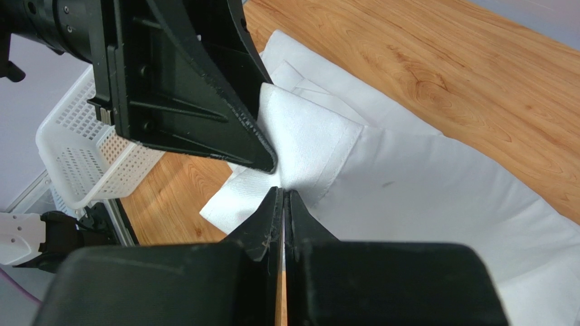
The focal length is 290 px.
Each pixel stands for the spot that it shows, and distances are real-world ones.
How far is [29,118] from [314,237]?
799 mm

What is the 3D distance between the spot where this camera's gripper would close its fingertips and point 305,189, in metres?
0.012

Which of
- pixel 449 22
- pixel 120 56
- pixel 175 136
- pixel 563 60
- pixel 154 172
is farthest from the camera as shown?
pixel 154 172

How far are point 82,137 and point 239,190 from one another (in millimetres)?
660

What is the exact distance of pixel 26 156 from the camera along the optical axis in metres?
0.672

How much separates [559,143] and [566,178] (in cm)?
4.5

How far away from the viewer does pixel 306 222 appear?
0.323 ft

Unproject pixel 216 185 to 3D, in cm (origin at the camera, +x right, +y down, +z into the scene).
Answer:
(-12.6, 4.2, 52.9)

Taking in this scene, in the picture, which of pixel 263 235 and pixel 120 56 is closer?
pixel 263 235

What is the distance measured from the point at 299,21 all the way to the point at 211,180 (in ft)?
1.163

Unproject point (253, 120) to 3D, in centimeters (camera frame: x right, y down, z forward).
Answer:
(-1.7, -2.1, 15.0)

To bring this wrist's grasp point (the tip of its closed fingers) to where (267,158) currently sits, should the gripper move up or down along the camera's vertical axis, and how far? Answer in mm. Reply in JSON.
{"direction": "up", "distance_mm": 19}

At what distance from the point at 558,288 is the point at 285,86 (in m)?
0.458

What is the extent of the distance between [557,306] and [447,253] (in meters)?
0.409

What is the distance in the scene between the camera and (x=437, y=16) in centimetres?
47.4

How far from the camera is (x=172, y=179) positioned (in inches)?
22.52

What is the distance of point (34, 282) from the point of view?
61.8cm

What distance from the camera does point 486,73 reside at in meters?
0.419

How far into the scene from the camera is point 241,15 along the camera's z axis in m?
0.180

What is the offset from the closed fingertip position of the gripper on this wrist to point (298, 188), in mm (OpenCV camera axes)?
(7, -3, 5)

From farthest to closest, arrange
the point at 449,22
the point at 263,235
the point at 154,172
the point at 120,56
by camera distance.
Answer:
1. the point at 154,172
2. the point at 449,22
3. the point at 120,56
4. the point at 263,235

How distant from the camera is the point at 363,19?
524mm

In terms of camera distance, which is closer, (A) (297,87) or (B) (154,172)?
(A) (297,87)

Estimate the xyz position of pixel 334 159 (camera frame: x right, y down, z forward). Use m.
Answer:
(0.025, -0.001, 0.153)

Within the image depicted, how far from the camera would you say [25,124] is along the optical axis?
633 millimetres

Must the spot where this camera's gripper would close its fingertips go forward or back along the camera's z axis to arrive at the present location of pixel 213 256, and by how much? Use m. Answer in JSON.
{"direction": "back", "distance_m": 0.116}

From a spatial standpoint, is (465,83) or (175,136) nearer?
(175,136)
